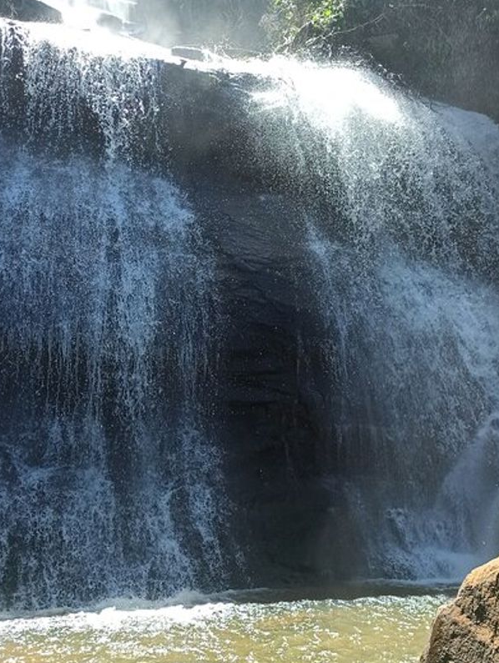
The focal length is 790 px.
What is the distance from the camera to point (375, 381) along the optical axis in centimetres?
1116

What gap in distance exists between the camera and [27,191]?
12079mm

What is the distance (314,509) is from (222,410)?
5.83ft

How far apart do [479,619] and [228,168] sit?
10.1 meters

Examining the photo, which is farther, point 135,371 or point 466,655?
point 135,371

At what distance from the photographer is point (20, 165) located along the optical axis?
1251 centimetres

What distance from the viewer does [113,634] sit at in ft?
22.3

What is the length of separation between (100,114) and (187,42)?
23.9 meters

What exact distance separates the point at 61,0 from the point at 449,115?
29603mm

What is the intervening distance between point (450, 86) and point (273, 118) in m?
5.05

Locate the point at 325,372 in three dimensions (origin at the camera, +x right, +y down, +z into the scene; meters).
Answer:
(1.07, 0.57, 11.02)

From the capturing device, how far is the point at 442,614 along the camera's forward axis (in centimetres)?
495

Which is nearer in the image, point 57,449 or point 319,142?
point 57,449

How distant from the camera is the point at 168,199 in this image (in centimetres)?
1270

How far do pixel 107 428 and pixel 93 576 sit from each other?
208 centimetres

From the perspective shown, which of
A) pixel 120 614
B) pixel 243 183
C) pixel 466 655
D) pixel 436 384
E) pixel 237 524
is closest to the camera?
pixel 466 655

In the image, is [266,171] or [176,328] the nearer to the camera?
[176,328]

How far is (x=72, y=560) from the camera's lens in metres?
8.81

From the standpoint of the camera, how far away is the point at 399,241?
1326 centimetres

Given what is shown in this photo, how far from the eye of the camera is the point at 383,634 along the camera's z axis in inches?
255

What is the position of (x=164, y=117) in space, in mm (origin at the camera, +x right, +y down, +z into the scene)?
(-1453, -3681, 13502)

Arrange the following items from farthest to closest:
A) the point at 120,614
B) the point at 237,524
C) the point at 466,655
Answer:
the point at 237,524, the point at 120,614, the point at 466,655

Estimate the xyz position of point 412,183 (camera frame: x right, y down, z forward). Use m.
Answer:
(2.88, -2.61, 13.87)
